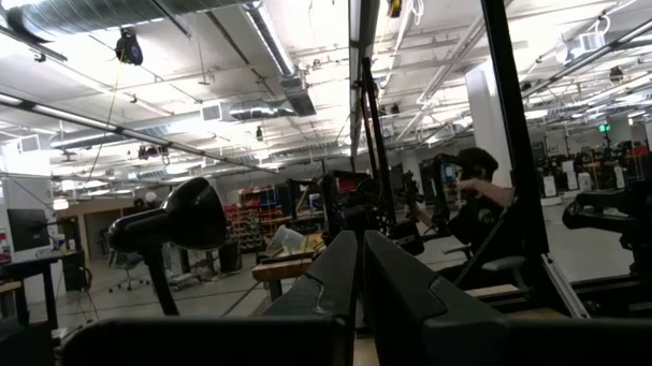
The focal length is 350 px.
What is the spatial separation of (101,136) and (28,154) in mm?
904

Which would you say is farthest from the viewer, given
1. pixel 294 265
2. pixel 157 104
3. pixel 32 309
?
pixel 157 104

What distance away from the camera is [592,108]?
17.405 feet

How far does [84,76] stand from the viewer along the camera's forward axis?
4.037 meters

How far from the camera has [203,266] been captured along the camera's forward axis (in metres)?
6.164

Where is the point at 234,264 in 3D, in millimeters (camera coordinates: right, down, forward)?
(-1526, 1368, 5835)

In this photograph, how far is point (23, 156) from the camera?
4.453m

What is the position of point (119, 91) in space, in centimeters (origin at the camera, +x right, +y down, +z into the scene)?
(-267.8, -118.4, 456.8)

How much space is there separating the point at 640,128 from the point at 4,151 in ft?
28.789

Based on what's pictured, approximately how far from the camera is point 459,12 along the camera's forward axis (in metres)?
3.950

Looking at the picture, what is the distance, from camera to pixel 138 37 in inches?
142.16

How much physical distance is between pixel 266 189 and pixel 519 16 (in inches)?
163.31

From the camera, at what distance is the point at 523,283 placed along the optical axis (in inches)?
31.45

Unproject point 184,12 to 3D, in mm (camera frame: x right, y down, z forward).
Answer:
(-1057, -1273, 2621)

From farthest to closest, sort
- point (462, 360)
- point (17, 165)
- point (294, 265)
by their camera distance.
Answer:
1. point (17, 165)
2. point (294, 265)
3. point (462, 360)

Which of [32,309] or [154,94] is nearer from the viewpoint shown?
[32,309]

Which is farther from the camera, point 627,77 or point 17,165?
point 627,77

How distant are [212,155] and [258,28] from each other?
2.960 meters

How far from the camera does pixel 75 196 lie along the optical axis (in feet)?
17.416

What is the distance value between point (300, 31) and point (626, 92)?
5.142 meters

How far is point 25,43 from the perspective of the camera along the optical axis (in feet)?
9.057

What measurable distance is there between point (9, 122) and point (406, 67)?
521.6 centimetres

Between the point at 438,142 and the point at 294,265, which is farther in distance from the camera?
the point at 438,142
